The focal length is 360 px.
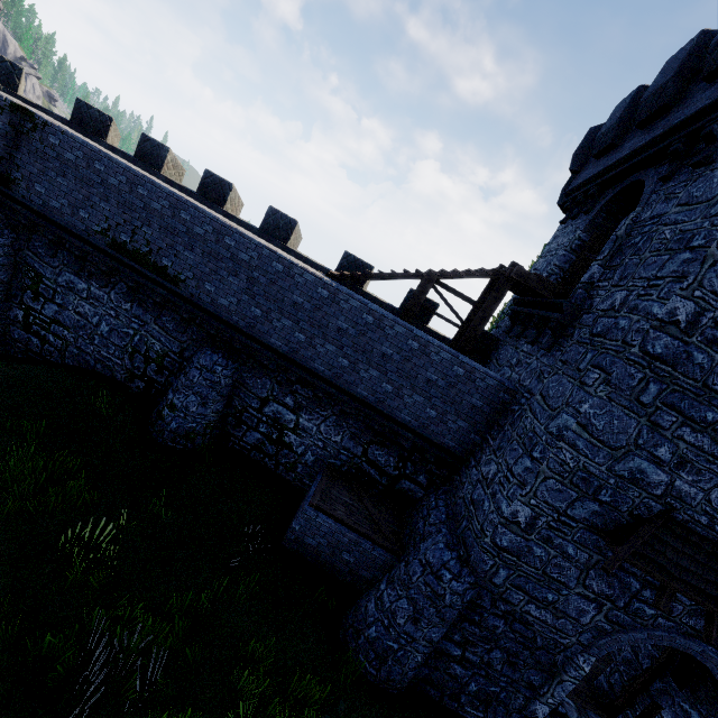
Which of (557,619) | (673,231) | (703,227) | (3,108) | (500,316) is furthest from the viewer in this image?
(500,316)

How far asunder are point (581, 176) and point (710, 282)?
9.98 meters

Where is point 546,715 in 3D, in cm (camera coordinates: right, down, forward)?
(468, 888, 895)

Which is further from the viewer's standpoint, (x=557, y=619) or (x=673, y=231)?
(x=557, y=619)

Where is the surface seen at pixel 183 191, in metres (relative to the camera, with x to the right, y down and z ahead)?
(-7.05, -6.73, 14.41)

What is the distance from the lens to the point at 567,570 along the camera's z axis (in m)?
7.75

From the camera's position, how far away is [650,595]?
7609 millimetres

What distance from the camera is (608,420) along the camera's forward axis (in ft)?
23.1

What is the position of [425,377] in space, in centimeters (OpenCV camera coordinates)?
(195, 54, 1050)

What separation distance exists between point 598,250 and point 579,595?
10.1 meters

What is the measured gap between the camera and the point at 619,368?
6.94 m

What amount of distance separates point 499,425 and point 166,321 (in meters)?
10.9

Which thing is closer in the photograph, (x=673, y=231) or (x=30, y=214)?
(x=673, y=231)

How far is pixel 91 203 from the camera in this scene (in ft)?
35.6

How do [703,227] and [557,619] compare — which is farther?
[557,619]

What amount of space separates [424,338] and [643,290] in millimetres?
4982

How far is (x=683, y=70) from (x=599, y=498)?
11093 mm

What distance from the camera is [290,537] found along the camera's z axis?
9.93 meters

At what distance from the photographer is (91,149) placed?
34.6ft

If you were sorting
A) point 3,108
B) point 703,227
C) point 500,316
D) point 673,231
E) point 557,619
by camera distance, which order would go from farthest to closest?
point 500,316 → point 3,108 → point 557,619 → point 673,231 → point 703,227

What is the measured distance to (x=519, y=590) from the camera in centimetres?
799

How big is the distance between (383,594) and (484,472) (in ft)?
12.7

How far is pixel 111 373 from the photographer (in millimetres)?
12422
